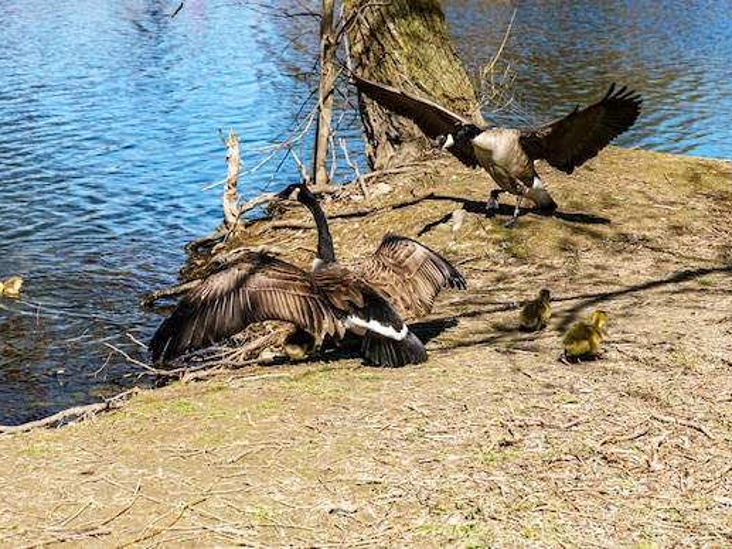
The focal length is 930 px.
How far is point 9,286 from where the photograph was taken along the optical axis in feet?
34.1

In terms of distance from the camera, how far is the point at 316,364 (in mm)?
6522

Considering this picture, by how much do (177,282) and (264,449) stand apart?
637 centimetres

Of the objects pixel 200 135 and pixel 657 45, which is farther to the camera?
pixel 657 45

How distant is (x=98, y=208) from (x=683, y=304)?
9317 millimetres

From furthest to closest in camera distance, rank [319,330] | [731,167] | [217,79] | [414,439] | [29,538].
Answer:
[217,79] > [731,167] > [319,330] > [414,439] > [29,538]

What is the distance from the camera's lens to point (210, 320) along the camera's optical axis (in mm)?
5894

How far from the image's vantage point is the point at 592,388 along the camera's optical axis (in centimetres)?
549

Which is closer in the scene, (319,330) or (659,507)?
(659,507)

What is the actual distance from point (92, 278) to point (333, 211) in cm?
299

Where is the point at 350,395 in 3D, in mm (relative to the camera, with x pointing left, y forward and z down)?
(94, 5630, 733)

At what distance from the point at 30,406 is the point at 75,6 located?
28.9 metres

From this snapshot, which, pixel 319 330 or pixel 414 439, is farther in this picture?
pixel 319 330

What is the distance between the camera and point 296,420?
5.26 m

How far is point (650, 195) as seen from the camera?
10470mm

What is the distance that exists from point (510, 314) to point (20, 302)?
18.8ft

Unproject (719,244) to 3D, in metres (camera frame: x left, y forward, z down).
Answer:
(-3.39, 8.88, -0.29)

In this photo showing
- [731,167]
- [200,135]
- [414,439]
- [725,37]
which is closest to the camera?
[414,439]

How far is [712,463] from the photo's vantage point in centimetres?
462

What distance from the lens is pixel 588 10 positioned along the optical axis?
31.6 metres

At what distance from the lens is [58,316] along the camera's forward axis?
392 inches

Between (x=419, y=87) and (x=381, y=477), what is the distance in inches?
306

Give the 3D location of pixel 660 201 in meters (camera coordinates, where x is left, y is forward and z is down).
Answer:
(-3.27, 10.28, -0.81)
